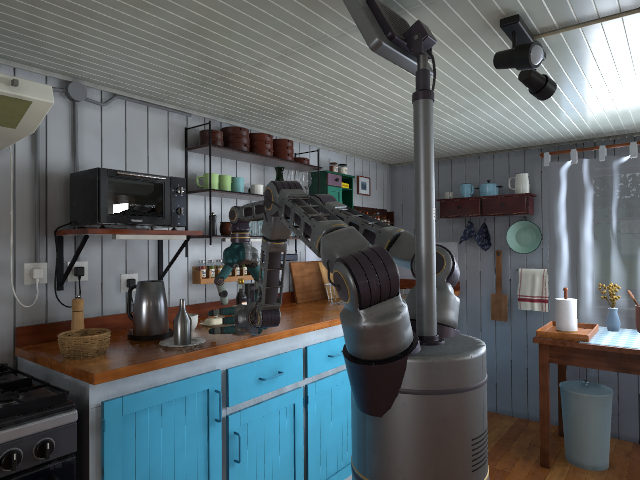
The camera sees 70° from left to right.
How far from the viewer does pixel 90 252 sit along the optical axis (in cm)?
196.8

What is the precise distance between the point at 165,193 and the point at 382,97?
110.7 cm

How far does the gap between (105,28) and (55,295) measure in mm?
1017

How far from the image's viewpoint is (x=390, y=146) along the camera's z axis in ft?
10.857

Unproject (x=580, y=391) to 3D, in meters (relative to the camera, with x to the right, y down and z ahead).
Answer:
(1.495, 0.870, 2.621)

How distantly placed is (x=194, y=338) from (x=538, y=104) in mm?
2013

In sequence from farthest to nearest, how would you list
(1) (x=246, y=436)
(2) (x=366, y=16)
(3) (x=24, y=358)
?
(1) (x=246, y=436)
(3) (x=24, y=358)
(2) (x=366, y=16)

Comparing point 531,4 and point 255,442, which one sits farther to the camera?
point 255,442

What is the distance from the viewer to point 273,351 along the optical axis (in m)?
2.021

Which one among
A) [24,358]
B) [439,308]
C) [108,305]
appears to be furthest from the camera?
[108,305]

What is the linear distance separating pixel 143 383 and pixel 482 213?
2685 mm

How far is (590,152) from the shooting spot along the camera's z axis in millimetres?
3115

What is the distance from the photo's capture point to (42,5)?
4.388 ft

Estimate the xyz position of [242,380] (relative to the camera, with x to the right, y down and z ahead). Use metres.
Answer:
(-0.314, 0.569, 1.848)

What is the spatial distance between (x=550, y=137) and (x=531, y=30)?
176.2cm

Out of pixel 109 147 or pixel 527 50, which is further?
pixel 109 147

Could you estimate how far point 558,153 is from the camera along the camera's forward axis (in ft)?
10.385

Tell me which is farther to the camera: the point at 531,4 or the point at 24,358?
the point at 24,358

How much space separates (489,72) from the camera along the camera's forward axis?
1.891 m

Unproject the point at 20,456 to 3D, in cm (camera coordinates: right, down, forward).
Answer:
(-79.1, 57.2, 120.6)

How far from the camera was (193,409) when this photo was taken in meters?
1.670

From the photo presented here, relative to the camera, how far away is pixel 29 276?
69.77 inches

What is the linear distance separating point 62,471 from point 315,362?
1168 mm
